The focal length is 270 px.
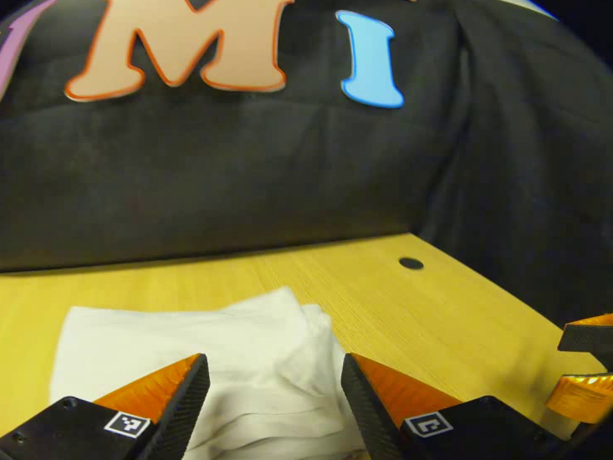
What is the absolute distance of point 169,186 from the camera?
1.222 ft

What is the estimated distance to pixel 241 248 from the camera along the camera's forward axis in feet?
1.60

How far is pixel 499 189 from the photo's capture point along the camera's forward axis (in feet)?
2.34

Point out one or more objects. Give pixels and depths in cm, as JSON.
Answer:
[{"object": "table", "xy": [462, 335], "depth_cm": 32.5}]

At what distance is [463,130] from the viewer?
2.039 ft

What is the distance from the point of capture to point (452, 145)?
62.3 centimetres

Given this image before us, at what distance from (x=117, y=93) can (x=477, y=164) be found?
2.941ft

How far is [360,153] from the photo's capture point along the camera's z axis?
0.51 meters

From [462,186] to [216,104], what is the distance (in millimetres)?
702

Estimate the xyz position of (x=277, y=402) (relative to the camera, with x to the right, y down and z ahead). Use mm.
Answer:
(-20, 160, 176)

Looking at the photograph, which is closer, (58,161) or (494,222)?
(58,161)

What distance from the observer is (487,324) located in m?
0.35

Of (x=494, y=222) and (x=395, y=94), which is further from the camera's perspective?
(x=494, y=222)

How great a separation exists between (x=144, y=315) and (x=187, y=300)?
0.07 metres

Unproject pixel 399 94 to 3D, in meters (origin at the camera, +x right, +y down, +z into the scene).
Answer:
(0.205, -0.329, 0.483)

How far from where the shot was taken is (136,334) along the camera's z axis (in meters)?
0.23

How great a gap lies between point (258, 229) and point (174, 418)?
16.80 inches

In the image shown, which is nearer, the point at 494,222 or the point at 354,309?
the point at 354,309
